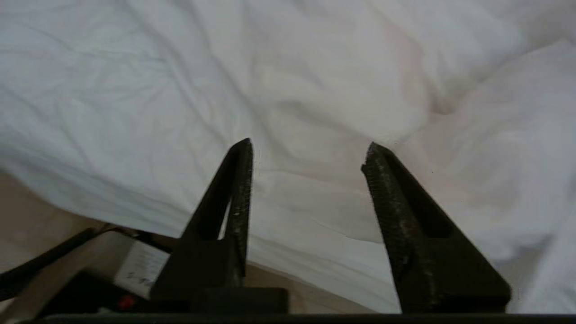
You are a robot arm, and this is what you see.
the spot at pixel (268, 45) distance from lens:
14in.
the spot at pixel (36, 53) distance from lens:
16in.
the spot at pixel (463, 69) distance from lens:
14in.
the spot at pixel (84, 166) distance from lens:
14in.
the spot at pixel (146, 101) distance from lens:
15in.
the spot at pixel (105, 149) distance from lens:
14in.
